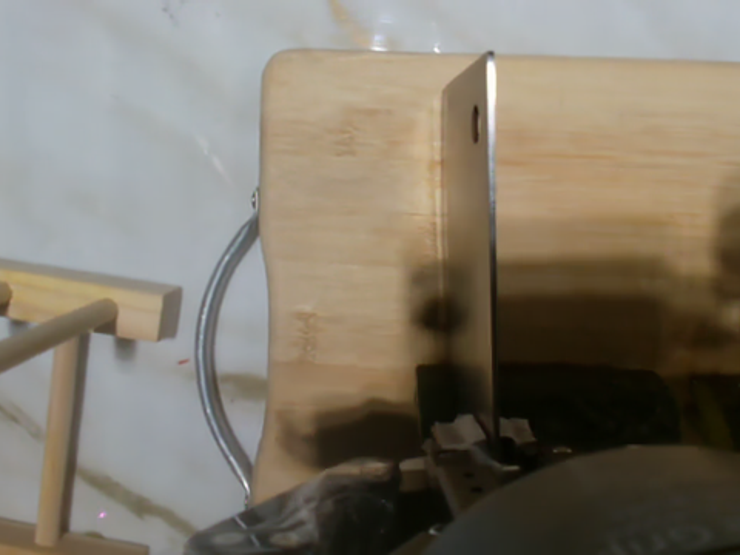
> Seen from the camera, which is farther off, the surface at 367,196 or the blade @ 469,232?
the surface at 367,196
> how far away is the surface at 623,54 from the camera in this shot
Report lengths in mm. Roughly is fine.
268 mm
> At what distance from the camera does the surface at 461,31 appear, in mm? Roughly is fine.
270 mm
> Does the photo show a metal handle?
yes
